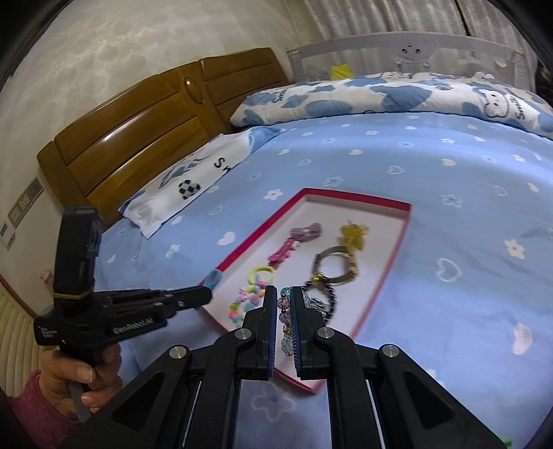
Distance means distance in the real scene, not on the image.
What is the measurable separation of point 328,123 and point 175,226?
0.674 meters

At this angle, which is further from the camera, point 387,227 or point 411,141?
point 411,141

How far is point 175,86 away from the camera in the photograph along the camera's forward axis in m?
0.795

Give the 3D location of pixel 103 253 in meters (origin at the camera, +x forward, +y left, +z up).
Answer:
(0.536, 0.601, -0.058)

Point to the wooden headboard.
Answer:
(138,131)

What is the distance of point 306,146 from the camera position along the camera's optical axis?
0.626m

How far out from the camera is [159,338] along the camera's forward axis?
0.253 metres

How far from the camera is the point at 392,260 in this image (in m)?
0.239

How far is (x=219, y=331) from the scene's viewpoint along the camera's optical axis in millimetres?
240

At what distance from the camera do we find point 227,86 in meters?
1.010

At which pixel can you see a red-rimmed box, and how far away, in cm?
(371, 253), 26.3 cm

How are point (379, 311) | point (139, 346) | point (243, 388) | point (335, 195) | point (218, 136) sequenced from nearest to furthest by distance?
point (243, 388), point (379, 311), point (139, 346), point (335, 195), point (218, 136)

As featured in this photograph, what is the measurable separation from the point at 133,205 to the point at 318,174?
0.677 meters

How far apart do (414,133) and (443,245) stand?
0.445 metres

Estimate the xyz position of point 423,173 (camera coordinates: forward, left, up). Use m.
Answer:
(0.347, -0.290, 0.129)

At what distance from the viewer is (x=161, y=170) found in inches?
33.67

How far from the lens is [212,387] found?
0.046m

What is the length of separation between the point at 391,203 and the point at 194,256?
14.11 inches

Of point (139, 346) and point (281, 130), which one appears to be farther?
point (281, 130)

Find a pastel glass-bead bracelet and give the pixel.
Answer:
[285, 318]
